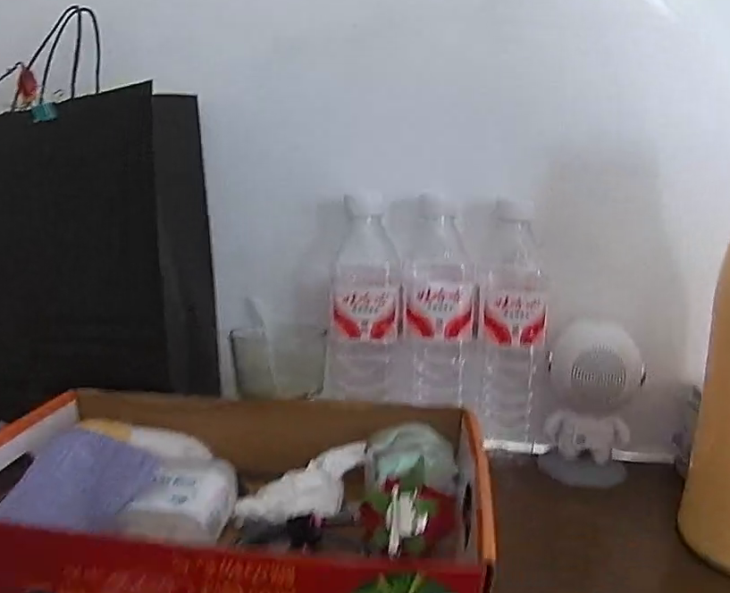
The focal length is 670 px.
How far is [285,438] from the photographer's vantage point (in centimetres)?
49.5

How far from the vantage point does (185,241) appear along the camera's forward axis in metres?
0.546

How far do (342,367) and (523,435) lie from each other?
0.560 ft

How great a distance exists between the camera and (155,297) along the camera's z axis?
0.506m

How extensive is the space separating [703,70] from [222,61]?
0.440 meters

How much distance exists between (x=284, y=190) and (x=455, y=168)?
153 mm

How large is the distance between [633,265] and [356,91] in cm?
28.5

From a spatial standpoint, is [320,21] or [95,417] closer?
[95,417]

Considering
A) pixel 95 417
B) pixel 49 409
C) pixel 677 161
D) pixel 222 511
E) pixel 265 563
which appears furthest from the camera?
pixel 677 161

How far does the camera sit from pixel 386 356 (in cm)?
55.7

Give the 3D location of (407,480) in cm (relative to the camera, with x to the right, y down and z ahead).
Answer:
(2.9, 11.6, 41.4)

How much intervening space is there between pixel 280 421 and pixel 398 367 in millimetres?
118

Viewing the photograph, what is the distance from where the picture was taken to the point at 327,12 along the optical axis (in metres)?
0.569

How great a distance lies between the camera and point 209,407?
499 millimetres

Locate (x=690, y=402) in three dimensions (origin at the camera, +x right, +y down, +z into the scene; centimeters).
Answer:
(30.0, 8.0, 55.3)

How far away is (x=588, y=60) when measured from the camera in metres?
0.548

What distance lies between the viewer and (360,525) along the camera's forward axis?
0.415 metres

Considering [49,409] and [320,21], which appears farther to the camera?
[320,21]

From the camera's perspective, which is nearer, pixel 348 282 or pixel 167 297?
pixel 167 297

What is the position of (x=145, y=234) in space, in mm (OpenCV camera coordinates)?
(-168, -52, 500)

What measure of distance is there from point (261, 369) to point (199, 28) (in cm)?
32.9

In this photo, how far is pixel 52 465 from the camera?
0.396 meters

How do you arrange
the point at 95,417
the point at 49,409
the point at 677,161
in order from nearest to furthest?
the point at 49,409
the point at 95,417
the point at 677,161
